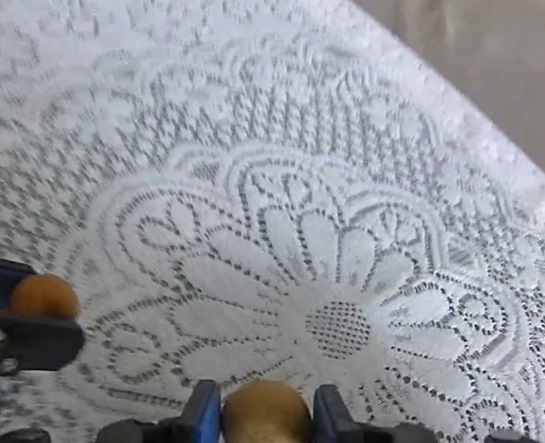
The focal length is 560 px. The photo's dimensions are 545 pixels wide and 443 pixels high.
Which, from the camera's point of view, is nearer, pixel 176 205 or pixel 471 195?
pixel 176 205

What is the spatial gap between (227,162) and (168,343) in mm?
119

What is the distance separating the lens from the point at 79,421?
19.1 cm

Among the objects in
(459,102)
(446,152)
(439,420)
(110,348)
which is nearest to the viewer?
(110,348)

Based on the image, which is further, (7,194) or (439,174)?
(439,174)

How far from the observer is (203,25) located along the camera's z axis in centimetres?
41.2

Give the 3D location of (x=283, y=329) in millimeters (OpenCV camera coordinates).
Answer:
(5, 48, 248)

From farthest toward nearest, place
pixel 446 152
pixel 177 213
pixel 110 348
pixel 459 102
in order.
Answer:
pixel 459 102, pixel 446 152, pixel 177 213, pixel 110 348

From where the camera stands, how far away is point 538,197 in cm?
40.7

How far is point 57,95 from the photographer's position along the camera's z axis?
0.307m

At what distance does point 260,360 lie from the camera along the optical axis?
0.234 meters

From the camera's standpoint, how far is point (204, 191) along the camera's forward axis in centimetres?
29.1

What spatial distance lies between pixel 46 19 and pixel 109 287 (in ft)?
0.752

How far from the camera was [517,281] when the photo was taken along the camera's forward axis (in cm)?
32.9

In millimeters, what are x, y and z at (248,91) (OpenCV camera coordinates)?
(-16, -87, 368)

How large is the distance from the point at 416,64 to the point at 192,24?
204 mm

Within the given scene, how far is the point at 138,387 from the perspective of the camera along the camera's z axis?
0.208m

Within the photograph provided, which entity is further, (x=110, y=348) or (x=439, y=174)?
(x=439, y=174)

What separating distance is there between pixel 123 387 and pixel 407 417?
0.126 m

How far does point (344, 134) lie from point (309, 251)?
11.6 centimetres

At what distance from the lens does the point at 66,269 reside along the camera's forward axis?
233 millimetres

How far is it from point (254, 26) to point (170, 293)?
0.889ft

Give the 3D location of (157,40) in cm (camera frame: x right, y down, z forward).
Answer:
(-8.1, -12.9, 37.8)
